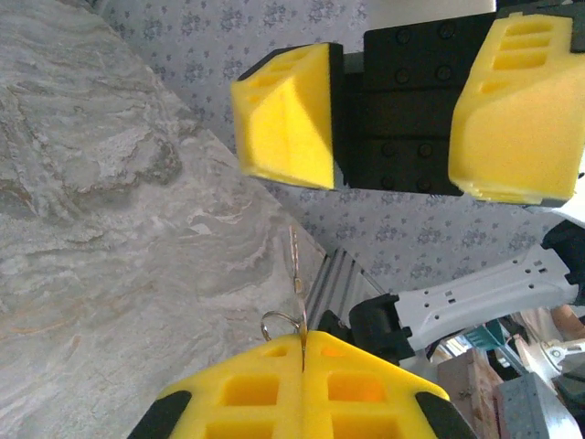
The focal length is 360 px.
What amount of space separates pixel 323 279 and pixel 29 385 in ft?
1.550

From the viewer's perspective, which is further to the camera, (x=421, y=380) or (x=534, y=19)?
(x=534, y=19)

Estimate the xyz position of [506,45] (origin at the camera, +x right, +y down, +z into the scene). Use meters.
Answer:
(0.056, -0.047, 0.095)

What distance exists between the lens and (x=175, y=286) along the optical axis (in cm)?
43.0

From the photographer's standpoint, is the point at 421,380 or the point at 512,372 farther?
the point at 512,372

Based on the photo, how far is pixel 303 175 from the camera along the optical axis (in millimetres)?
130

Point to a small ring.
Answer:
(280, 320)

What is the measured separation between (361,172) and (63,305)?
0.313 metres

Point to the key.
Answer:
(294, 265)

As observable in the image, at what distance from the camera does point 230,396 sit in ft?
0.230

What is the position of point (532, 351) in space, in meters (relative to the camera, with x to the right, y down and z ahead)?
(0.802, 0.448, 1.208)

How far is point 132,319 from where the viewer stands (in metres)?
0.369

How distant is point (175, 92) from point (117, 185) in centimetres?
38.4

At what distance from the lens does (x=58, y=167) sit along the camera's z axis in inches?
16.30

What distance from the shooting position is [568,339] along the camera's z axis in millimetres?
1178

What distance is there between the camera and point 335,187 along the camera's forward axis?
0.160m

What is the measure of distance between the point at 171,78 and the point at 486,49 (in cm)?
77.7

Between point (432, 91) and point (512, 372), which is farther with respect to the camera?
point (512, 372)

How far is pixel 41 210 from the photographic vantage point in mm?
369
